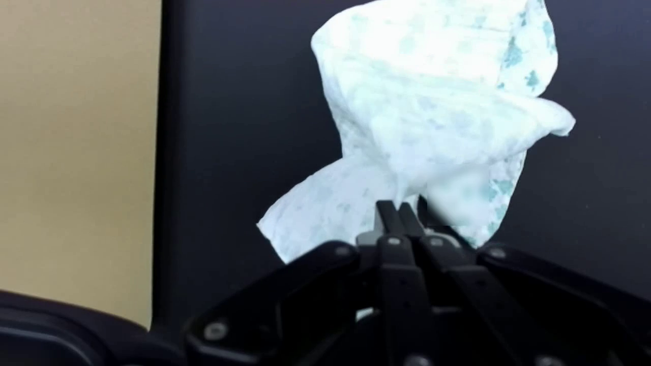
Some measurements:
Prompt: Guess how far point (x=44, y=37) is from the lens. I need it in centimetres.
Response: 28.0 centimetres, roughly.

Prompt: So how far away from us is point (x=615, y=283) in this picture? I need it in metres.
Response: 0.324 metres or so.

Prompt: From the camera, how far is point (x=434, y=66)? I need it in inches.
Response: Around 10.0 inches.

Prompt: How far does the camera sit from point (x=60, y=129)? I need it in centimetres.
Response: Maybe 30.2 centimetres.

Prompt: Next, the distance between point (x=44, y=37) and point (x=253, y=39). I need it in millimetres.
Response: 157 millimetres

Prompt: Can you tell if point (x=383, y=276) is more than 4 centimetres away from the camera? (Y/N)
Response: Y.

